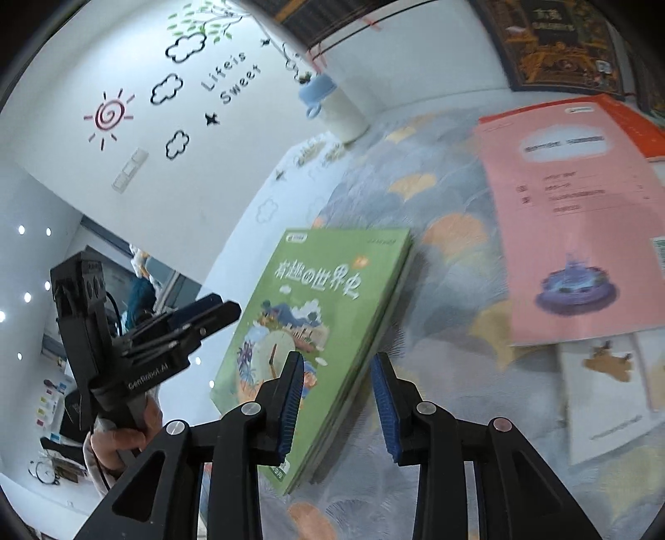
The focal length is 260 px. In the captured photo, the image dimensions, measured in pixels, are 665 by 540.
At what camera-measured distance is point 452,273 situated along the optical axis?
0.569ft

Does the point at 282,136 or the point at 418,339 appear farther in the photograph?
the point at 282,136

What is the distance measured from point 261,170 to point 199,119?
53.2 cm

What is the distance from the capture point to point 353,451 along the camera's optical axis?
6.27 inches

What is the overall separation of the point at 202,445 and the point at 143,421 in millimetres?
169

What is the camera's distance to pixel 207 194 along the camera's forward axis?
1220mm

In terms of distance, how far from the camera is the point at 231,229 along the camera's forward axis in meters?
1.354

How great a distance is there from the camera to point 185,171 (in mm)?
1107

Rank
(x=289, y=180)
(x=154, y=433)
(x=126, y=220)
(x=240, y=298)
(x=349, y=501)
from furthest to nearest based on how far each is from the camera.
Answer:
(x=126, y=220) → (x=289, y=180) → (x=240, y=298) → (x=154, y=433) → (x=349, y=501)

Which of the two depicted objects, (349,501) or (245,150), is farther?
(245,150)

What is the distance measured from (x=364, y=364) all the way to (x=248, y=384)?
0.399 ft

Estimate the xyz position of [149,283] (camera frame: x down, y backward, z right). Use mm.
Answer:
(-75, -1534, -1375)

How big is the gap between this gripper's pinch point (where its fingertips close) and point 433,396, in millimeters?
70

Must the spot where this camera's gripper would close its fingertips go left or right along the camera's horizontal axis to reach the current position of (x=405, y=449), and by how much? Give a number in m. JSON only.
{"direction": "right", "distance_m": 0.020}

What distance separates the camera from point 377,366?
106 millimetres

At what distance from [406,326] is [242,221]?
530 millimetres

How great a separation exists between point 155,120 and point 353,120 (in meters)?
1.327

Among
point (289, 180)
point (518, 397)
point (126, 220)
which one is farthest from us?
point (126, 220)

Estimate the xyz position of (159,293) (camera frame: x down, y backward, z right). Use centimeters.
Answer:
(-0.4, -135.8, -112.1)

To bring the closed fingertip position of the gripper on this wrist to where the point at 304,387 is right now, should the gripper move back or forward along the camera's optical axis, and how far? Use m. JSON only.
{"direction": "forward", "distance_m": 0.055}

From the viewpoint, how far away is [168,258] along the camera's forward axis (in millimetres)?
1166

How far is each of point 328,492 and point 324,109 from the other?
495 mm

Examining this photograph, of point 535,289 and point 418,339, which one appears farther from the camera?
point 418,339

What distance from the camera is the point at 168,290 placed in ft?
4.367

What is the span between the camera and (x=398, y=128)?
13.10 inches

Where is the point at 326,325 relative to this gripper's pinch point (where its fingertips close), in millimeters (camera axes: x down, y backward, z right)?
(-12, -67, -7)

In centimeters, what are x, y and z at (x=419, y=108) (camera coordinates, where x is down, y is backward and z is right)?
(-31.2, -32.9, 14.2)
